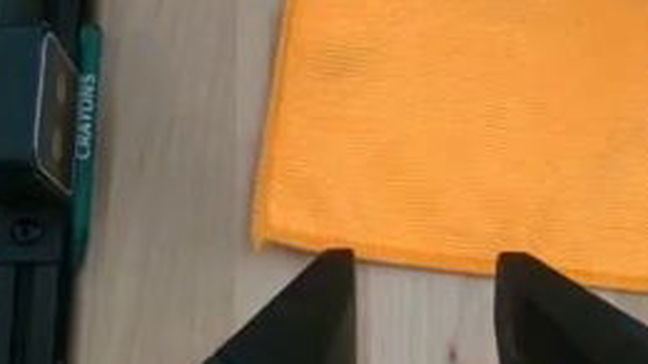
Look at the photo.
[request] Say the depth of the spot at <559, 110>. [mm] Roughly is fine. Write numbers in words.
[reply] Three hundred seventeen millimetres
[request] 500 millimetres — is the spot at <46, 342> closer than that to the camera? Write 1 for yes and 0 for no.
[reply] 1
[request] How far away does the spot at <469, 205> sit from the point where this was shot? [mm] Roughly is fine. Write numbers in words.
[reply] Three hundred one millimetres
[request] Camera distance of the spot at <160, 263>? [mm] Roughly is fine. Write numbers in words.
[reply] Two hundred eighty-three millimetres
